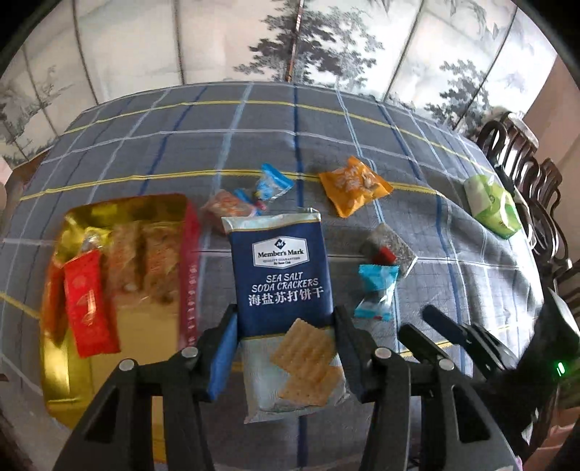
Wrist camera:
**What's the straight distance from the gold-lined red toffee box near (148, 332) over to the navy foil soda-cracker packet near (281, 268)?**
approximately 15.8 cm

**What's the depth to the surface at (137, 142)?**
approximately 28.6 cm

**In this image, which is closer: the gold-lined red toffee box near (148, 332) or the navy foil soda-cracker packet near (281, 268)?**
the navy foil soda-cracker packet

